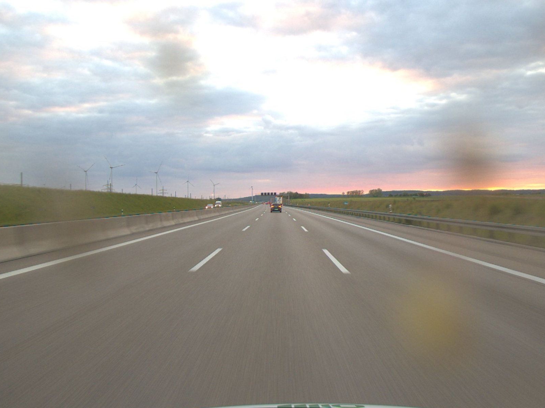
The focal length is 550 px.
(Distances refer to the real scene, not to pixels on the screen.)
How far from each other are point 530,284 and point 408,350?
225 inches

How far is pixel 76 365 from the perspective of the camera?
525cm

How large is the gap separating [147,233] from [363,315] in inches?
756

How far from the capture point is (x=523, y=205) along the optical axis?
27.6m

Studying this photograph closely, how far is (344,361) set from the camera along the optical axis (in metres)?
5.31

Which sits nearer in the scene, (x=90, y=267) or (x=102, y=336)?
(x=102, y=336)

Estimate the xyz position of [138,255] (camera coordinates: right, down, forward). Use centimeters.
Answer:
(-376, 139, 1561)

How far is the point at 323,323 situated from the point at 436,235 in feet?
63.1

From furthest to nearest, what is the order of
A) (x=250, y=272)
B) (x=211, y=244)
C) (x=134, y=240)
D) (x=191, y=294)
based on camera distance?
(x=134, y=240)
(x=211, y=244)
(x=250, y=272)
(x=191, y=294)

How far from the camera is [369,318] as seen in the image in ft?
23.8

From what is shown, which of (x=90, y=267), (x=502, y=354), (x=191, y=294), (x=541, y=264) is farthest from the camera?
(x=541, y=264)

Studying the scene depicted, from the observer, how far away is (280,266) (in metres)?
13.3

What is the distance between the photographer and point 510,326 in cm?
680

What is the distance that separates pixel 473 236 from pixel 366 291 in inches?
662

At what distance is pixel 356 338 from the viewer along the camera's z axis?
6.17m

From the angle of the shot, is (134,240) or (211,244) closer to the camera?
(211,244)

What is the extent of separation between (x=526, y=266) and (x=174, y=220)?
85.5 feet

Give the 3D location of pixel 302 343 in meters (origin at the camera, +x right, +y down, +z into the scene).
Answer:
(0.33, 1.46, 6.01)

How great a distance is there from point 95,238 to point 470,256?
13001mm

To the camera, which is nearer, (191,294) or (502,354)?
(502,354)

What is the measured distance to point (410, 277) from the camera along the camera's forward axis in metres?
11.3

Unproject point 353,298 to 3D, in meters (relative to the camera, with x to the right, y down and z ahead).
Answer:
(1.30, 1.44, 8.73)

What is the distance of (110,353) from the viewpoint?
5.61m
